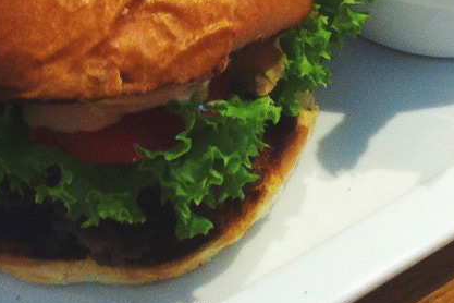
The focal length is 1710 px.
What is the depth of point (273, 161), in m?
0.425
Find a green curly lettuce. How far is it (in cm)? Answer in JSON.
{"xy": [12, 164], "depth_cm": 39.6}
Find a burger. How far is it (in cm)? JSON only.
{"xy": [87, 70], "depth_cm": 38.4}
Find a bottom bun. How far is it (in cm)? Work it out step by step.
Position in the image: (180, 262)
Edges: (4, 273), (313, 130)
Size in pixels = sqrt((313 - 4)^2 + (273 - 130)^2) = 340 px
Actual size ≈ 8.1 cm
Distance = focal length * actual size / size in pixels = 1710 * 8.1 / 340 = 40.7 cm
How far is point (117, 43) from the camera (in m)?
0.386
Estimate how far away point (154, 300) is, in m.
0.409
